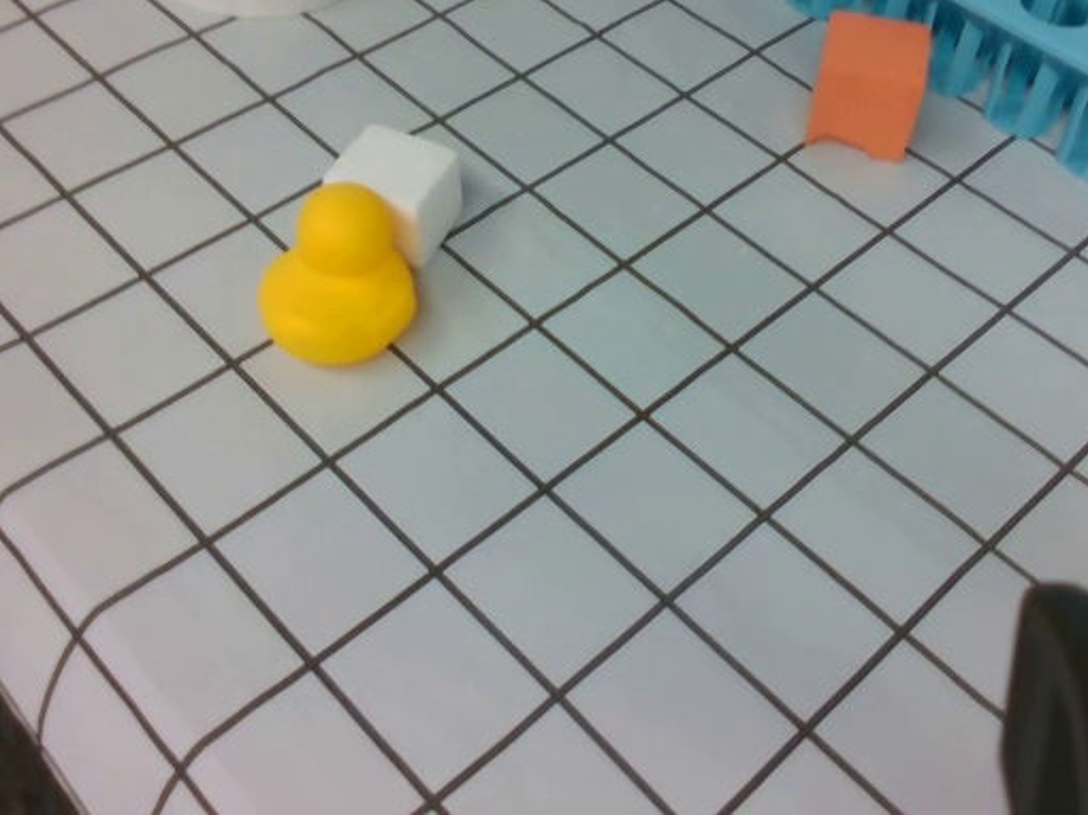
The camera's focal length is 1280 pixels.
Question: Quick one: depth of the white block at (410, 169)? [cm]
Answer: 41.4 centimetres

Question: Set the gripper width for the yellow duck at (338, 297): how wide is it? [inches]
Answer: 1.6 inches

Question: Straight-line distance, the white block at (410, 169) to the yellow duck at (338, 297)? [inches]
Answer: 2.2 inches

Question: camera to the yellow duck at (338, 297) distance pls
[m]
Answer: 0.384 metres

